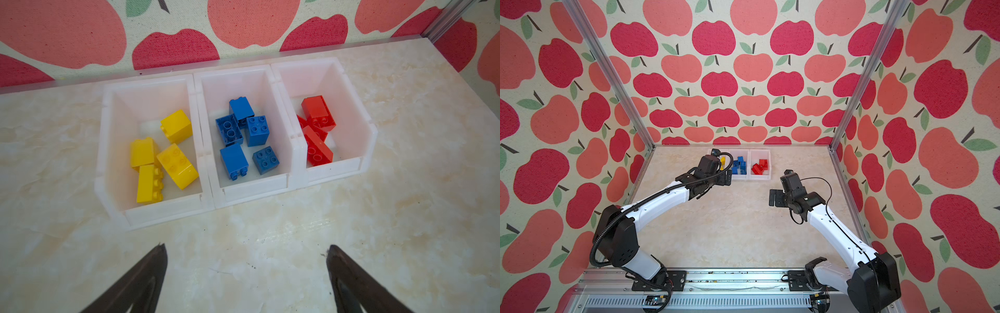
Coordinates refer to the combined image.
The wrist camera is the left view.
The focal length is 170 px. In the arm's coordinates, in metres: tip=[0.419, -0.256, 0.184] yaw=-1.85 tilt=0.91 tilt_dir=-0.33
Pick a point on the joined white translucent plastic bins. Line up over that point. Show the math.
Joined white translucent plastic bins: at (254, 190)
Spot straight below the gripper: (237, 246)
Gap right in the image ≈ 0.021 m
Gap up in the image ≈ 0.066 m
Image right, in the arm's axes = (cos(yaw), sin(yaw)) = (cos(-1.85), sin(-1.85)) = (-0.276, -0.961)
Image up, in the arm's axes = (-sin(yaw), cos(yaw)) = (0.961, -0.276)
Move = gap right * image right + gap up * image up = 0.021 * (-0.276, -0.961) + 0.066 * (0.961, -0.276) = (0.058, -0.038) m
Target = tip + move = (0.419, -0.256) + (0.058, -0.038) = (0.477, -0.294) m
Length of the move = sqrt(0.058^2 + (-0.038)^2) = 0.069 m
Lined up before the move (within 0.02 m)? 0.069 >= 0.02, so no
